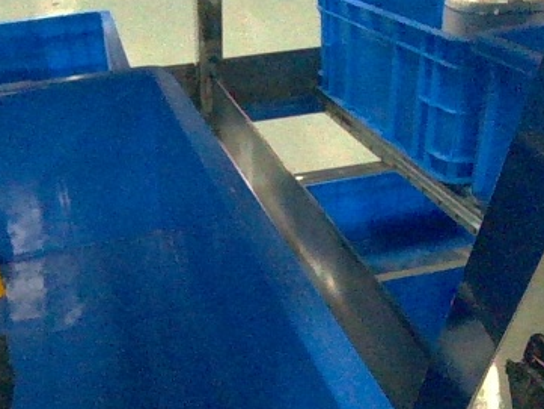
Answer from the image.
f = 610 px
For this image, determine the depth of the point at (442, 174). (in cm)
~71.0 centimeters
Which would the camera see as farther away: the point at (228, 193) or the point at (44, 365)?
the point at (44, 365)
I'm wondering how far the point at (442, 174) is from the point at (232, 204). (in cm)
~43.8 centimeters
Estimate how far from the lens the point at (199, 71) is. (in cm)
~96.7 centimeters
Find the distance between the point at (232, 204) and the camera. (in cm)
~32.7 centimeters
